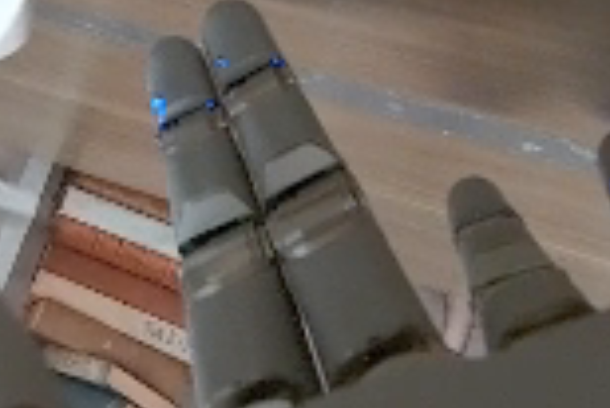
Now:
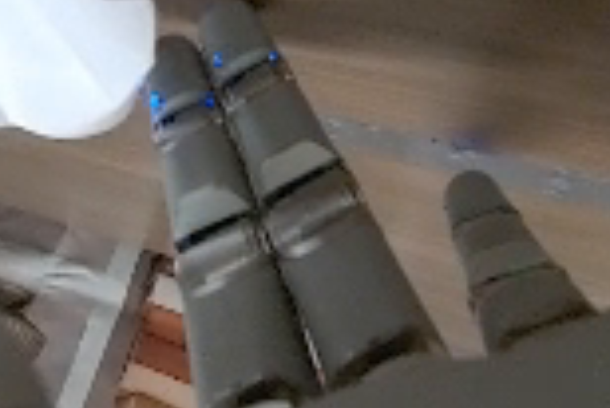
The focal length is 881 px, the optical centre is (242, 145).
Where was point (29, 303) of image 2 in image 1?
out of view
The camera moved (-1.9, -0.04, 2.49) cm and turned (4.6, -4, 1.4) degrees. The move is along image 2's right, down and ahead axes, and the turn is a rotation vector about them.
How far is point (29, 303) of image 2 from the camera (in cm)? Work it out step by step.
Same point in image 1: out of view, so can't triangulate
Depth ≈ 58.2 cm
